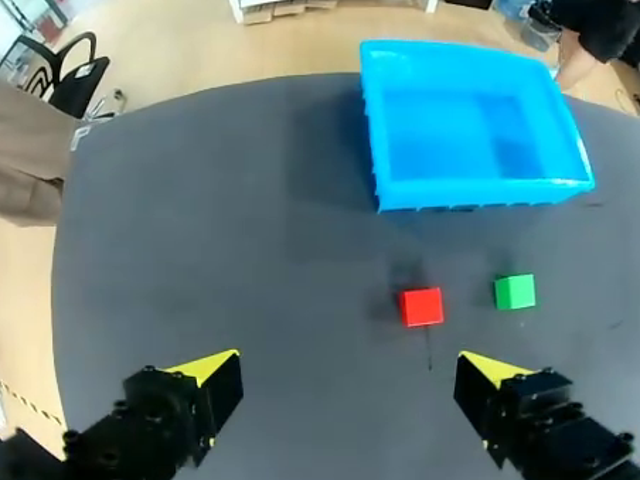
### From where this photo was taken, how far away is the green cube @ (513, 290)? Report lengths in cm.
22.2 cm

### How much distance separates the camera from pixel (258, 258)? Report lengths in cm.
28.0 cm

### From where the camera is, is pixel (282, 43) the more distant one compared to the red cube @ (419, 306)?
yes

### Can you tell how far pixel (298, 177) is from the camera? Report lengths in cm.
29.6 cm

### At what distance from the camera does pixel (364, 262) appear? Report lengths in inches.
10.7 in

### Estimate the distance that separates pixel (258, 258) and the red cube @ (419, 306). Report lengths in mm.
153 mm

